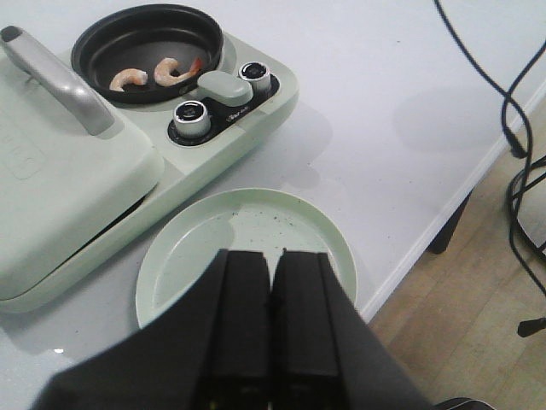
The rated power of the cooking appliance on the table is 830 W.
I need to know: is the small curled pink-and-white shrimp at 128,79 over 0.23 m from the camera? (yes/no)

Yes

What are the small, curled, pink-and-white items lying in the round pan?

Shrimp

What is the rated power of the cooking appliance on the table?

830 W

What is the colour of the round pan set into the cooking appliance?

The round pan is black.

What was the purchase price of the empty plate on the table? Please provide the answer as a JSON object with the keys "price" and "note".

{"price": null, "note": "The purchase price of the plate cannot be determined from the photo."}

